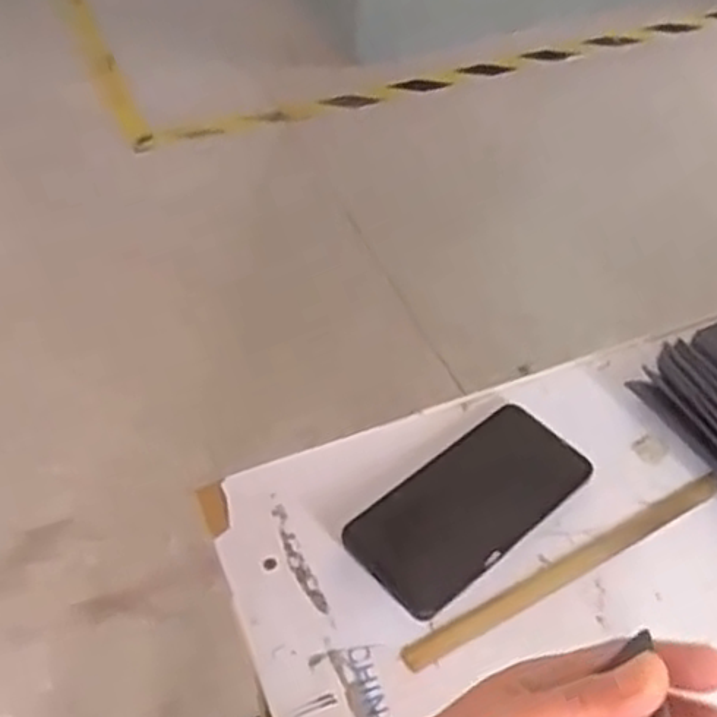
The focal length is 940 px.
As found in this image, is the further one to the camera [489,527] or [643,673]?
[489,527]

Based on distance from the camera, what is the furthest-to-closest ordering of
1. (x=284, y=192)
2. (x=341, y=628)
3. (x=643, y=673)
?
(x=284, y=192) > (x=341, y=628) > (x=643, y=673)

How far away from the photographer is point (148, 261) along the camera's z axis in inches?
85.28

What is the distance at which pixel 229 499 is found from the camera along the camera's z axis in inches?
24.52

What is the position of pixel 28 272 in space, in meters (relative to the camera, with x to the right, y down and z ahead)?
(-0.778, -0.203, 2.227)

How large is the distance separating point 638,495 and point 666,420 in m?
0.07

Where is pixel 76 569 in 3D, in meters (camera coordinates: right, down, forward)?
(-0.435, 0.325, 1.467)

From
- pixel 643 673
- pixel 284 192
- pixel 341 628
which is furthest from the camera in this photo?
pixel 284 192

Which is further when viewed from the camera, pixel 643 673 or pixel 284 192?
pixel 284 192

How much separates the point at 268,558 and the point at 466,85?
1874 mm

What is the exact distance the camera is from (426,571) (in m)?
0.58

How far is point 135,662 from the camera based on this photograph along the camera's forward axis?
1.39 m

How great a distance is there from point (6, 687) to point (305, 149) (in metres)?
1.32

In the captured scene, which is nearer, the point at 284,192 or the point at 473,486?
the point at 473,486

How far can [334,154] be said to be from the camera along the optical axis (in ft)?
7.12

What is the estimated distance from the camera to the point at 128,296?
211.2 cm

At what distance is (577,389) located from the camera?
677 millimetres

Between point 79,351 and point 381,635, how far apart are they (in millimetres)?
1593

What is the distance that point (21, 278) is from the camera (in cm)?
221.0

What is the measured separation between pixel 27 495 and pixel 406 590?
1203mm

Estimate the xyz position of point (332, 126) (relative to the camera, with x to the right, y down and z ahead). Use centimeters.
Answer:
(-6.3, -55.3, 223.0)

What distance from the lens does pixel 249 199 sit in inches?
87.44

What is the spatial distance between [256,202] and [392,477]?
165.1 centimetres
